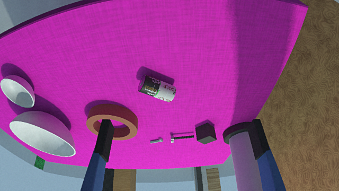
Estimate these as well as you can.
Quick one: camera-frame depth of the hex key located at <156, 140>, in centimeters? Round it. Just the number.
40

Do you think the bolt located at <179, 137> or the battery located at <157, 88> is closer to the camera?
battery

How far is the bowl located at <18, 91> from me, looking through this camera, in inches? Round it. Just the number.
9

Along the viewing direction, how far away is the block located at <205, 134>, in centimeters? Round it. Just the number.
34

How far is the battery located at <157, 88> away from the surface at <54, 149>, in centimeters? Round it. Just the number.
36

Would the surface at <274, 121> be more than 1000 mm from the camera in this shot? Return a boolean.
False

